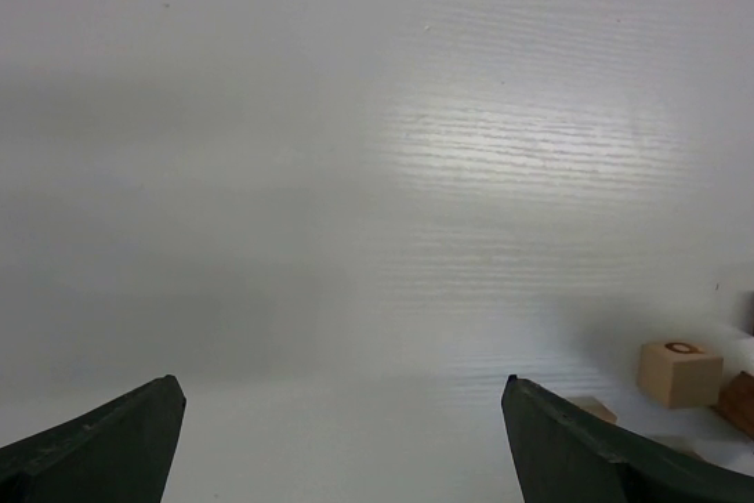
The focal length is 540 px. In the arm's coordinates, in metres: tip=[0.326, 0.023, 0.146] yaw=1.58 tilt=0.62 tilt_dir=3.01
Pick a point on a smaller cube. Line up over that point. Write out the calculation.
Smaller cube: pixel (680, 375)
Spot straight below the gripper: (324, 287)
Gap right in the picture ≈ 0.190 m
Gap up in the picture ≈ -0.049 m
Picture right, in the arm's axes = (cos(yaw), sin(yaw)) = (cos(1.58), sin(1.58)) = (-0.009, 1.000)
Picture up, in the arm's axes = (-sin(yaw), cos(yaw)) = (-1.000, -0.009)
Move = gap right × picture right + gap up × picture up = 0.190 × (-0.009, 1.000) + (-0.049) × (-1.000, -0.009) = (0.047, 0.190) m
Target = tip + move = (0.326, 0.023) + (0.047, 0.190) = (0.373, 0.213) m
Length of the move = √(0.047² + 0.190²) = 0.196 m
Lined up already (within 0.02 m)? 0.196 ≥ 0.02, so no
